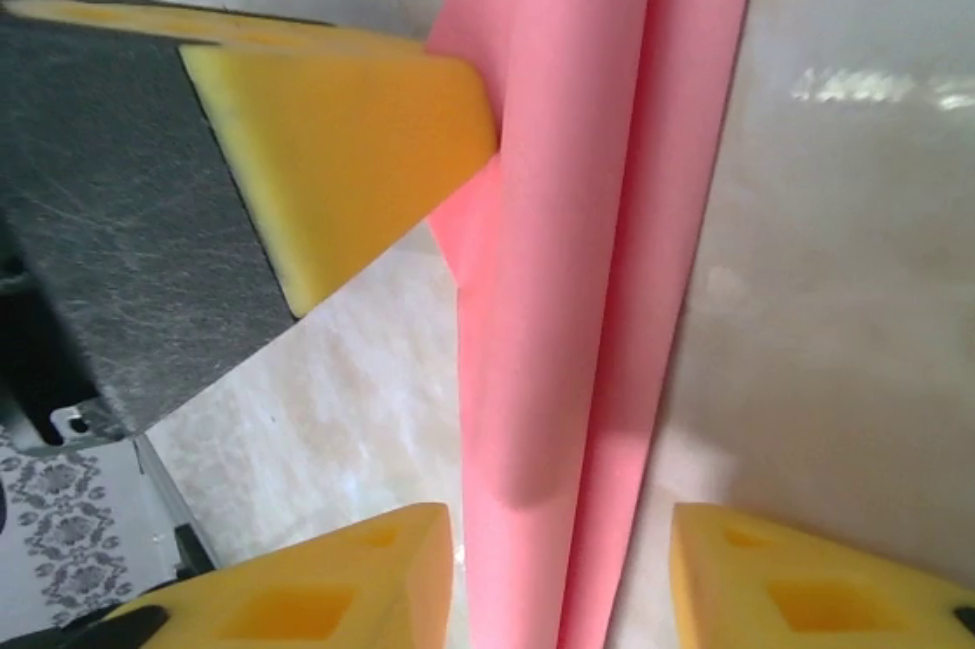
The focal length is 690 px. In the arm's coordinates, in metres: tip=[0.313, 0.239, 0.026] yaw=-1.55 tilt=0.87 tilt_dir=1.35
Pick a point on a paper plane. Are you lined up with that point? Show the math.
Paper plane: pixel (576, 199)
Where the gripper would land if lowered straight down: (636, 495)
Gap right in the image: about -0.001 m
Gap up in the image: about 0.045 m
Image right, in the arm's axes = (cos(yaw), sin(yaw)) = (cos(-1.55), sin(-1.55)) = (0.021, -1.000)
Image up, in the arm's axes = (-sin(yaw), cos(yaw)) = (1.000, 0.021)
Move = gap right * image right + gap up * image up = -0.001 * (0.021, -1.000) + 0.045 * (1.000, 0.021) = (0.045, 0.002) m
Goal = tip + move = (0.313, 0.239) + (0.045, 0.002) = (0.358, 0.241) m
Length of the move = sqrt(0.045^2 + 0.002^2) = 0.045 m
Lined up (within 0.02 m)? 0.045 >= 0.02, so no
